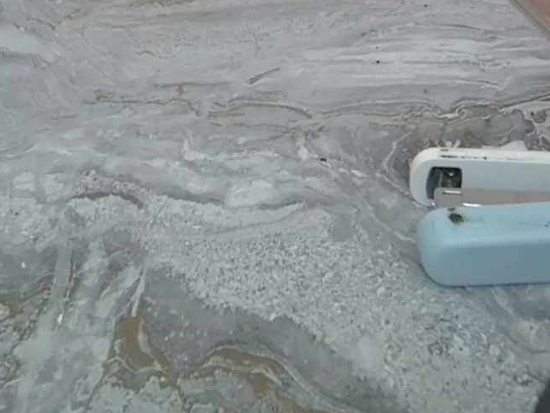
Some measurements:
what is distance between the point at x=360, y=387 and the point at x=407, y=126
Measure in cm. My estimate is 14 cm.
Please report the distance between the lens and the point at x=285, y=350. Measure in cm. 23 cm from the camera.
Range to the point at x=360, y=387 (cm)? Its depth is about 22 cm.
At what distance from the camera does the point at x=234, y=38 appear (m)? Somewhere near 0.38 m.
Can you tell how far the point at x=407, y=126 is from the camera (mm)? Its depth is about 307 mm.
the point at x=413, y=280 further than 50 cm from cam No
